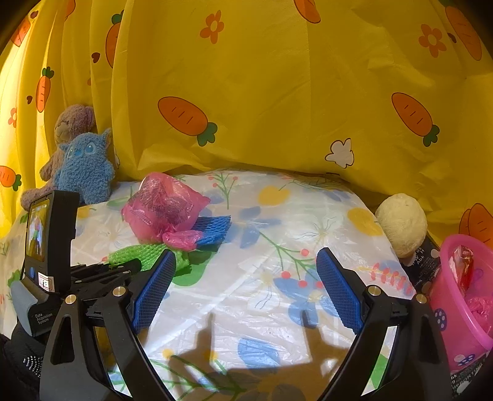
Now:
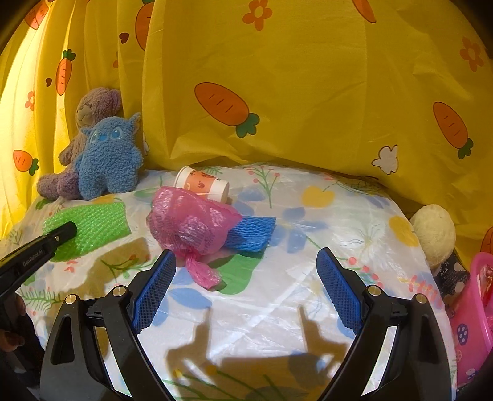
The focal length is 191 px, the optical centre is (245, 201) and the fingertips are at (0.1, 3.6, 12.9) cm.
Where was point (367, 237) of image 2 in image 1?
[321, 230]
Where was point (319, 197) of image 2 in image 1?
[275, 195]
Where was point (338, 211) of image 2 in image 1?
[293, 207]
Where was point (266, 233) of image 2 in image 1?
[221, 230]
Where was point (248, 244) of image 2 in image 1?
[205, 241]
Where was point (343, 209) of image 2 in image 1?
[298, 205]
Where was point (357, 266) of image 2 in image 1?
[310, 257]
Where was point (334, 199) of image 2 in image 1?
[290, 196]
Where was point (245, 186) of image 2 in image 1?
[205, 191]
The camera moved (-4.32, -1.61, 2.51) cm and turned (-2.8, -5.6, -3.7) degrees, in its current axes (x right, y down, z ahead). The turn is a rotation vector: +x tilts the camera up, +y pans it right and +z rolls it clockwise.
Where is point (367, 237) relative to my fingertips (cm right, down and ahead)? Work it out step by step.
Match in image 1: (321, 230)
Lens distortion: too large to triangulate
Depth by eye ≈ 25.0 cm
Right of the camera ≈ 19.1 cm
Down from the camera ≈ 5.6 cm
Offset = (right, down, depth) - fingertips = (19.1, 5.6, 25.0) - (0.1, 3.6, 12.9) = (19.0, 2.0, 12.1) cm
Between the fingers? no
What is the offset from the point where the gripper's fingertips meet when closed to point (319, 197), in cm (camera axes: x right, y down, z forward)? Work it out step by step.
Match in image 1: (275, 195)
Lens distortion: too large to triangulate
Depth by eye ≈ 34.2 cm
Right of the camera ≈ 14.0 cm
Down from the camera ≈ -0.9 cm
Offset = (right, down, depth) - fingertips = (14.0, -0.9, 34.2) - (0.1, 3.6, 12.9) = (13.9, -4.5, 21.3) cm
Between the fingers? no
